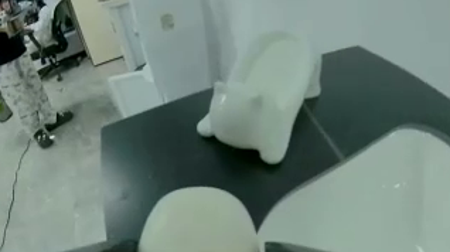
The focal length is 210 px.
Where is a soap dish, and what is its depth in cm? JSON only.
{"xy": [263, 106], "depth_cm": 17.2}
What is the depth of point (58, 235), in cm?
100.8
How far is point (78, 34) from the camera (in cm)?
255.8
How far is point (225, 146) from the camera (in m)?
0.211
